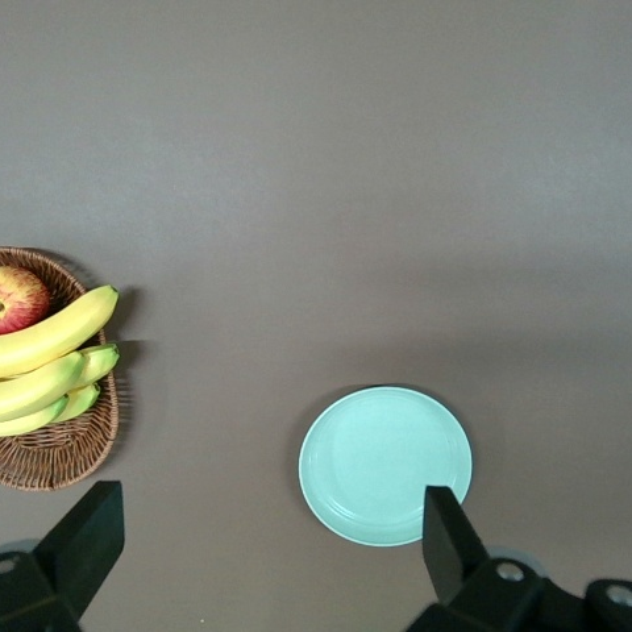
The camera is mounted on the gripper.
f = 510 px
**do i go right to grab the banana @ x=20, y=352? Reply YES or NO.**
NO

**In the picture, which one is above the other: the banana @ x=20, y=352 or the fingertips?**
the banana @ x=20, y=352

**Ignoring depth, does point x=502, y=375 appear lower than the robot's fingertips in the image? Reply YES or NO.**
NO

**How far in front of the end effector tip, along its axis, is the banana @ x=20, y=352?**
33.6 centimetres

